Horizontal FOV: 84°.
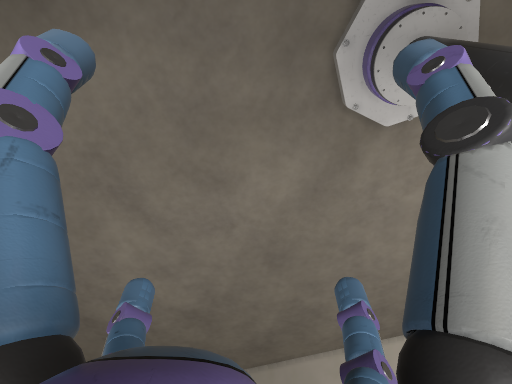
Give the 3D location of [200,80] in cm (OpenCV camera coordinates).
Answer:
(-22.2, -44.7, 112.9)

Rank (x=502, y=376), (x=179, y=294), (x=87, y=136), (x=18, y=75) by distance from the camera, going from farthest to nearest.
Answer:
(x=179, y=294) > (x=87, y=136) > (x=18, y=75) > (x=502, y=376)

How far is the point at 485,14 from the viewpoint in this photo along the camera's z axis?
3.384ft

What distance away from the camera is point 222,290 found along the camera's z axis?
181.6 centimetres

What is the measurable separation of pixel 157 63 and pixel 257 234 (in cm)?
95.9

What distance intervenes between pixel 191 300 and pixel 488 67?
1.84 meters

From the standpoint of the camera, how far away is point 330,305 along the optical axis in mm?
1926

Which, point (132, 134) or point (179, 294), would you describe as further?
point (179, 294)

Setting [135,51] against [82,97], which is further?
[82,97]

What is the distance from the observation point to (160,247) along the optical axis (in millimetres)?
1604

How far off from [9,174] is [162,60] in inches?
46.62

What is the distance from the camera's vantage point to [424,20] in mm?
916

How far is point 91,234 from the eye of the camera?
5.055ft

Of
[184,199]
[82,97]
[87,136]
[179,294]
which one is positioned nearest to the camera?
[82,97]

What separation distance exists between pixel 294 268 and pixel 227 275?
0.41m

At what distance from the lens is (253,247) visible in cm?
162.1

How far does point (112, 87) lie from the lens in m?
1.14

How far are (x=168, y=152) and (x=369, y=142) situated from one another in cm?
92.2

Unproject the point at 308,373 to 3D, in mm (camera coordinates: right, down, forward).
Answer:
(403, 1393, 2162)

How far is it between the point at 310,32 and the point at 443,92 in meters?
1.12

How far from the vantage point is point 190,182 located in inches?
54.35

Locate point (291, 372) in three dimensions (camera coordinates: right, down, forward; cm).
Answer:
(27.9, 141.6, 221.1)

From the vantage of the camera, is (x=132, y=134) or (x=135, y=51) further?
(x=132, y=134)
